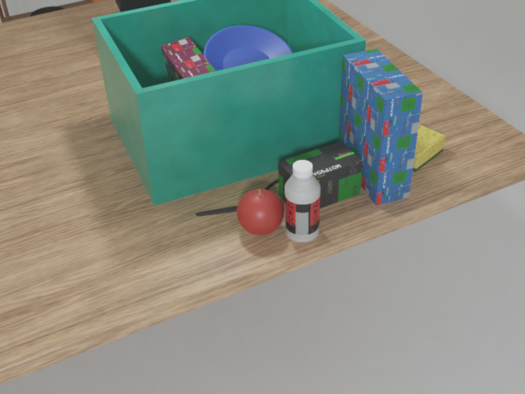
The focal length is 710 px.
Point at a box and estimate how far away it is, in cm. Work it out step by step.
Location: (330, 172)
Edges: (312, 151), (329, 204)
Apparent size = √((329 - 312)² + (204 - 151)²) = 56 px
True size ≈ 9.4 cm
Distance = focal length × true size / apparent size = 710 × 9.4 / 56 = 119.2 cm
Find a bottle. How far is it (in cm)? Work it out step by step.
Location: (302, 203)
Edges: (285, 201), (319, 201)
Apparent size = 319 - 285 = 34 px
True size ≈ 5.3 cm
Distance = focal length × true size / apparent size = 710 × 5.3 / 34 = 110.7 cm
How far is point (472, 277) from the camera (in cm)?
194.5
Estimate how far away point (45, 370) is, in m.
1.737
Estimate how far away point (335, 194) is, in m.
1.193
